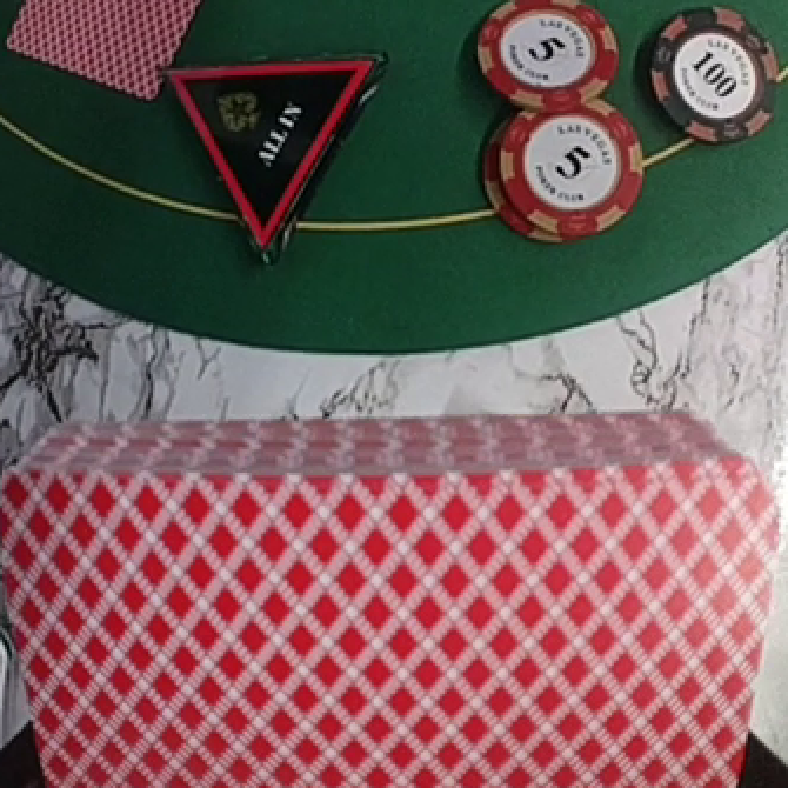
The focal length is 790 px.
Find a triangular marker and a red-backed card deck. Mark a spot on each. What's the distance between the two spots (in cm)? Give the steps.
Triangular marker: at (269, 121), depth ≈ 22.2 cm
Red-backed card deck: at (488, 617), depth ≈ 5.5 cm
Offset in the image plane ≈ 8.0 cm
Depth offset = 22.2 - 5.5 = 16.7 cm
Total distance = √(offset in the image plane² + depth offset²) = √(8.0² + 16.7²) = 18.5 cm
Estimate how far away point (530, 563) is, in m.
0.055
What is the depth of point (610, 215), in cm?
21.1
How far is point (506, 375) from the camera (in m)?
0.224
